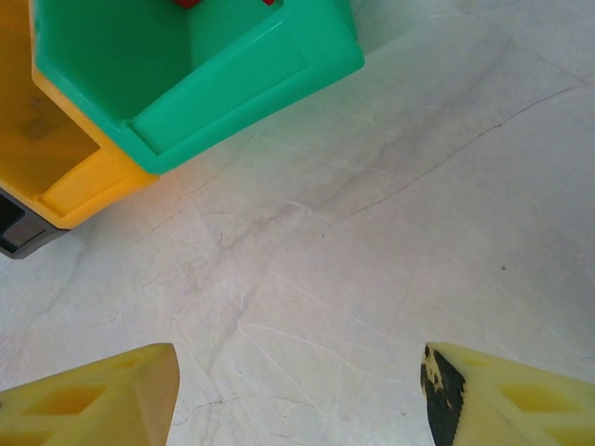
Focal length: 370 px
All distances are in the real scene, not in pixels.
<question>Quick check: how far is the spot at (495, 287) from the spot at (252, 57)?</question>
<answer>0.111m</answer>
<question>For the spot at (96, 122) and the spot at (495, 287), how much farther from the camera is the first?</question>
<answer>0.052m</answer>
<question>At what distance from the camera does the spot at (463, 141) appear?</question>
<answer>0.122m</answer>
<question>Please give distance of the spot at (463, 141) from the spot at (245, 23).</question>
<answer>0.129m</answer>
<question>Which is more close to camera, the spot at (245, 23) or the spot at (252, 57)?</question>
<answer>the spot at (252, 57)</answer>
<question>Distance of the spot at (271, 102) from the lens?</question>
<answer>0.137m</answer>
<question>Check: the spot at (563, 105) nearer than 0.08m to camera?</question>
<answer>no</answer>
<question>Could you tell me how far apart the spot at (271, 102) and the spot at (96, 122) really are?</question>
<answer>0.087m</answer>
